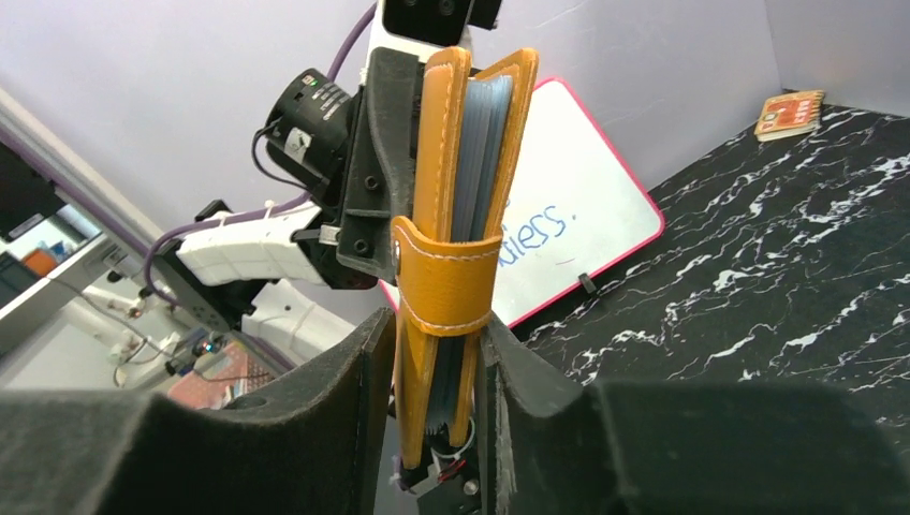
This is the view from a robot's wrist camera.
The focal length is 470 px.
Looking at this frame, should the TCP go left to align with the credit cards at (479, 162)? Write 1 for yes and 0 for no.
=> 0
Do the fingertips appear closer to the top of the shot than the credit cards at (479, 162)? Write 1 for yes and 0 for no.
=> 0
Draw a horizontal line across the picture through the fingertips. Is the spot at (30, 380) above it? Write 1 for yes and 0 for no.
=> 0
